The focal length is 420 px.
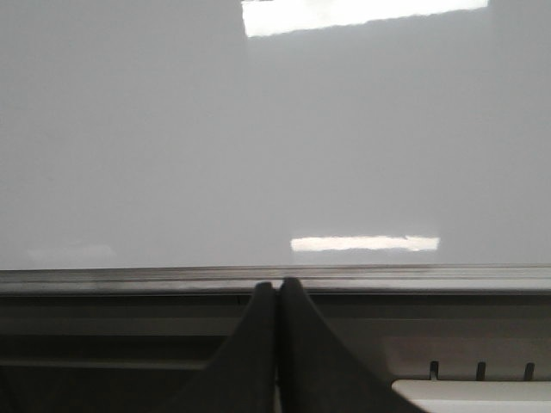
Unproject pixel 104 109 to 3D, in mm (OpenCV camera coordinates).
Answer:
(-150, -76, 365)

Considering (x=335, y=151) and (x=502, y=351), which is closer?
(x=335, y=151)

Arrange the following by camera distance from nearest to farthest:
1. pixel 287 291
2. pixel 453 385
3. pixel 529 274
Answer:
pixel 287 291 → pixel 529 274 → pixel 453 385

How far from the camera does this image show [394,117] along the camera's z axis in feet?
1.04

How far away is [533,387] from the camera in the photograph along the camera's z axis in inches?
14.57

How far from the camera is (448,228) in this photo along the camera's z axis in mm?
305

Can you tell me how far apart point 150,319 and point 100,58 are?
9.21 inches

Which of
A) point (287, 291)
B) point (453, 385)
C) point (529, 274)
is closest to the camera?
point (287, 291)

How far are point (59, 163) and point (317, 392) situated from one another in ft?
1.19

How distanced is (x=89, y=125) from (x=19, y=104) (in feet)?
0.25

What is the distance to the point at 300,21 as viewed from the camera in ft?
1.10

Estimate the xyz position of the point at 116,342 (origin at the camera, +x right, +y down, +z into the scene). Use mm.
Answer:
(-155, 138, 407)

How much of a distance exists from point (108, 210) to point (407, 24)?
28.1 centimetres

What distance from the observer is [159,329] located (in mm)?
385

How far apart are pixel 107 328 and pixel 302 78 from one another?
0.28 meters

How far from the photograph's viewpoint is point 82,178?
36.1cm

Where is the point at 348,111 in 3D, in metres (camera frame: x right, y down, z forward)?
(0.053, -0.066, 0.326)

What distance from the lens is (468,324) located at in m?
0.34

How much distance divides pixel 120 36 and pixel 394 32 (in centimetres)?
23.0

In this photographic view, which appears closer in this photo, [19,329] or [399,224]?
[399,224]

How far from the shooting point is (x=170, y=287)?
32.8 centimetres

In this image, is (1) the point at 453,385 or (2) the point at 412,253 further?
(1) the point at 453,385

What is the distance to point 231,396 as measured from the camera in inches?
2.56
